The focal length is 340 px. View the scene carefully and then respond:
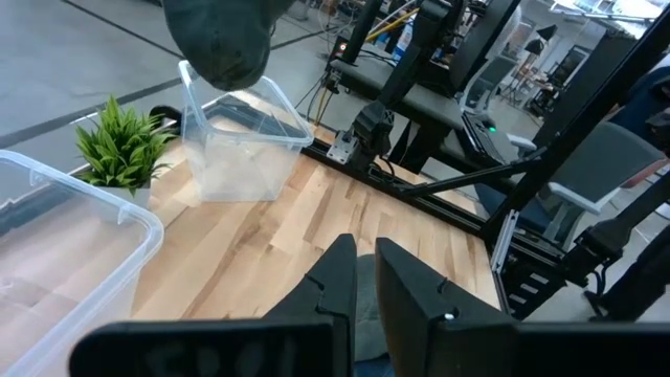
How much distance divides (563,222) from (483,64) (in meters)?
1.04

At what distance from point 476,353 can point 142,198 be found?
1.601ft

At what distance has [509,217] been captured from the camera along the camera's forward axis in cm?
79.8

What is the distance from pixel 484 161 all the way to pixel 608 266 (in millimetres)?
418

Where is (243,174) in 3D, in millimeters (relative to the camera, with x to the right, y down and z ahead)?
(-154, -28, 553)

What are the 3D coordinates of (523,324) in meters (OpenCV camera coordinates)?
(0.020, 0.015, 0.037)

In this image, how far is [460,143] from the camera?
1.16 meters

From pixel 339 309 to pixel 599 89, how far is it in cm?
80.1

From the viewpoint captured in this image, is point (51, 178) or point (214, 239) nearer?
point (51, 178)

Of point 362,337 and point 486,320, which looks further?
point 362,337

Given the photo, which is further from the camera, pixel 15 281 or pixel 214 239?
pixel 214 239

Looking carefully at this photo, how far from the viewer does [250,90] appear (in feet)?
2.28

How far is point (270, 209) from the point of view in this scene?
617 mm

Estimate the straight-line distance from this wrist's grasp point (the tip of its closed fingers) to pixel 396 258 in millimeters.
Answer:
22

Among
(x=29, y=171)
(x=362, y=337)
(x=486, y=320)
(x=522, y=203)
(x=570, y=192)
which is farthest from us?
(x=570, y=192)

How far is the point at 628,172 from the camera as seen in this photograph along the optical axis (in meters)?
1.60

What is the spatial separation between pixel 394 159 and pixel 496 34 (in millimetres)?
478

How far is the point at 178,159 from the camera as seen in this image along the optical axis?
618 millimetres

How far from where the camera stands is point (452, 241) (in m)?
0.78

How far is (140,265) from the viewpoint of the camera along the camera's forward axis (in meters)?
0.28

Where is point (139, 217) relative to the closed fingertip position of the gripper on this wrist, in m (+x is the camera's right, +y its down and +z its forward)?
(-0.195, 0.005, 0.204)

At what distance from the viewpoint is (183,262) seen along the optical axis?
46.4 cm

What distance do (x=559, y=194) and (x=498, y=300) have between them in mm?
1238

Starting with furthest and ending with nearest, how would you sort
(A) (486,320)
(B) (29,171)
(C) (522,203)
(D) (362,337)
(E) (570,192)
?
(E) (570,192), (C) (522,203), (D) (362,337), (B) (29,171), (A) (486,320)

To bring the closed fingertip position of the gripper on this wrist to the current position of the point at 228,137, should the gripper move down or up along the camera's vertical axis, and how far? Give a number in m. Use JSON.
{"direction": "up", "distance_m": 0.096}

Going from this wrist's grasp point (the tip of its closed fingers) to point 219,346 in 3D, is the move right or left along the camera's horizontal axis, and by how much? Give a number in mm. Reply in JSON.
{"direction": "left", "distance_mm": 23}

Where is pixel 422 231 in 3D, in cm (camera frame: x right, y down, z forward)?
(19.0, 9.1, 76.4)
